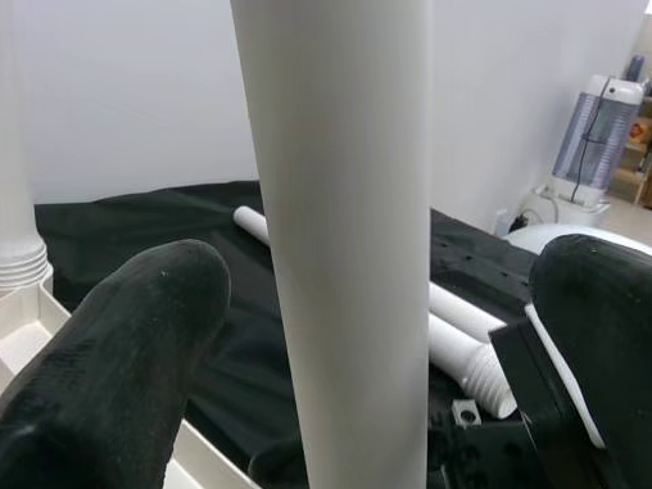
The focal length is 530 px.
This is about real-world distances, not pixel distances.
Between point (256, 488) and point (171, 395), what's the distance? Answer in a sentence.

Between point (256, 488) and point (171, 395), the distance is 263 mm.

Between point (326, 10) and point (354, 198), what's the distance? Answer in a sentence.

Between point (326, 10) and point (354, 198), the distance is 30 mm.

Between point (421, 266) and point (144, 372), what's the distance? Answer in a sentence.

Between point (421, 266) and point (144, 372), the distance is 58 mm.

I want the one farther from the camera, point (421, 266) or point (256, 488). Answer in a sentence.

Between point (421, 266) and point (256, 488), the more distant from the lens is point (256, 488).

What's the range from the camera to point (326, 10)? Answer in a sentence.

Point (326, 10) appears at a camera distance of 77 mm.

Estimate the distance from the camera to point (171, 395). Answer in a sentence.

Relative to the camera, point (171, 395) sits at a depth of 73 mm.

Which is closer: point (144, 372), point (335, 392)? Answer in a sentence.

For point (144, 372) versus point (335, 392), closer to the camera is point (144, 372).

